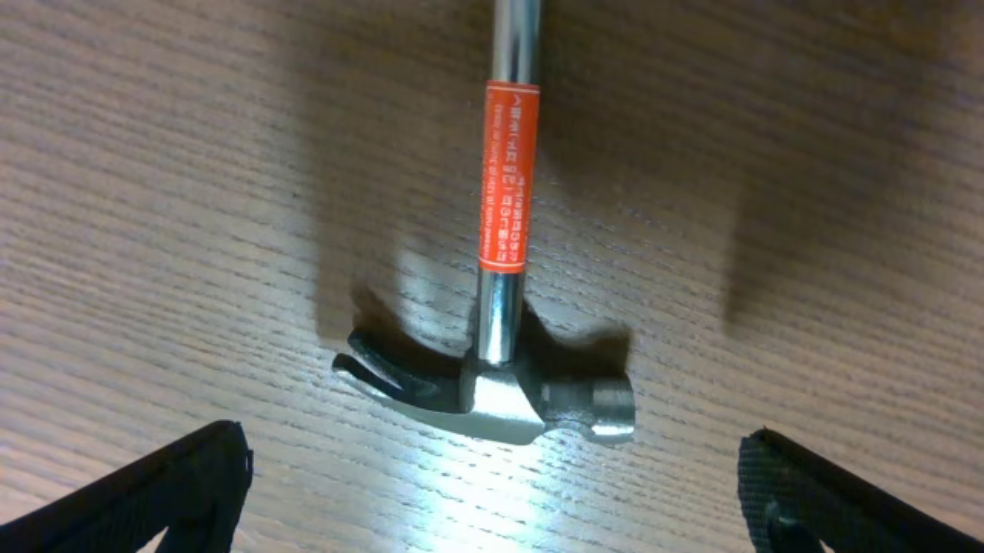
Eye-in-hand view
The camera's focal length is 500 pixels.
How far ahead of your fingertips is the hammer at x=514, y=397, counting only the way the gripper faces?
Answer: 1.4 centimeters.
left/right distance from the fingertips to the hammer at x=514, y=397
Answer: Right: 0.5 centimeters.
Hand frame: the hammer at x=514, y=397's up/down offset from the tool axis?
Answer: Up: 0.2 centimeters.
